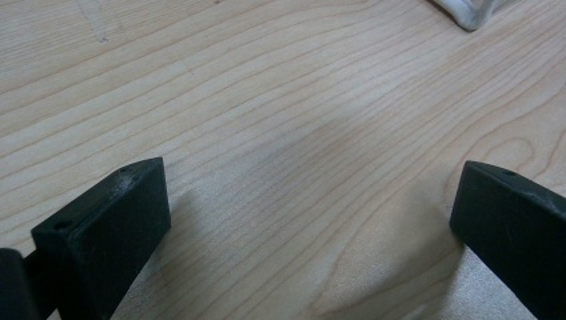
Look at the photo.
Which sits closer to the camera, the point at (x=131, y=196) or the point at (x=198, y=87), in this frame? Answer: The point at (x=131, y=196) sits closer.
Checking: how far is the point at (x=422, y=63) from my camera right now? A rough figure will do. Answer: About 13 centimetres from the camera.
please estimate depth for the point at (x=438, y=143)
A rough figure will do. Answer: Roughly 11 centimetres.
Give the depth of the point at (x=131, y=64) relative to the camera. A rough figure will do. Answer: Depth: 13 centimetres.
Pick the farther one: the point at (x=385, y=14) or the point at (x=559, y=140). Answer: That's the point at (x=385, y=14).
